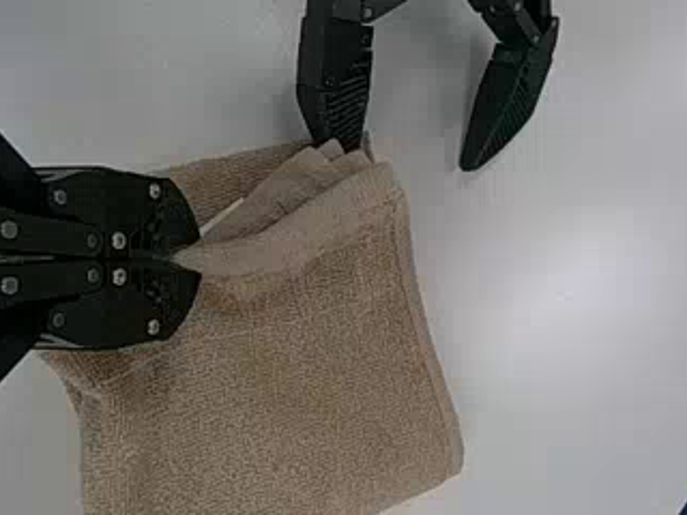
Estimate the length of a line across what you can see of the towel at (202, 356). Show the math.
Real size ≈ 17.4 cm
Endpoints: (67, 388), (422, 305)
Apparent size = √((422 − 67)² + (388 − 305)²) = 365 px
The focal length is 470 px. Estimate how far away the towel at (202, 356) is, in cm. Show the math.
Distance from the camera = focal length × real size ÷ apparent size = 470 × 17.4 ÷ 365 = 22.4 cm
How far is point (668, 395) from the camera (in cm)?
36.9
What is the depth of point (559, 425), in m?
0.331
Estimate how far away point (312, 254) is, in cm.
22.7
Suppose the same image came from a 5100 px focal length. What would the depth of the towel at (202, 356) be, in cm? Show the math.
Distance from the camera = focal length × real size ÷ apparent size = 5100 × 17.4 ÷ 365 = 243.1 cm
